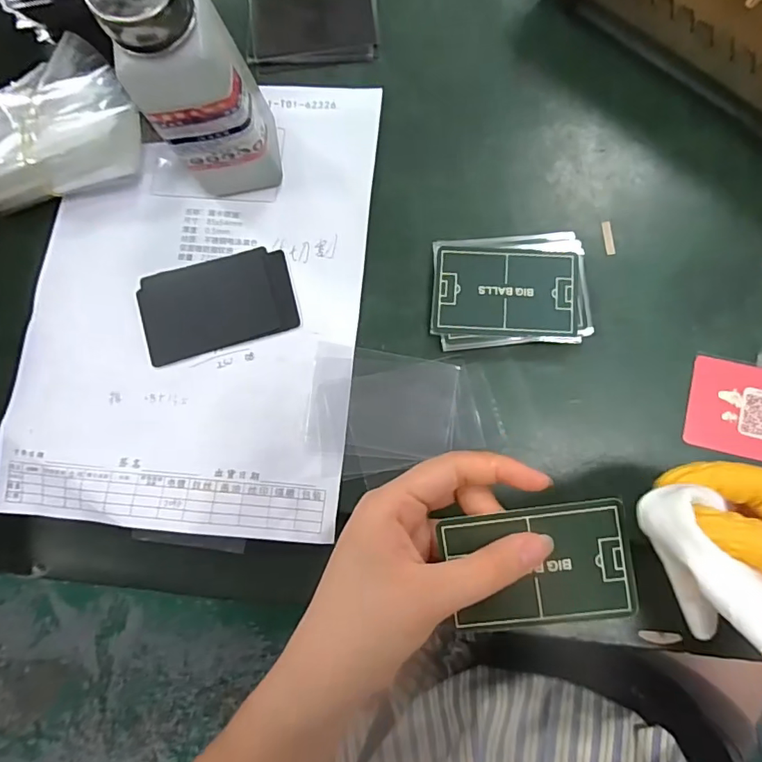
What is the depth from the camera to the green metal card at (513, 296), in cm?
29.9
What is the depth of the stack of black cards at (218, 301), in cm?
32.0
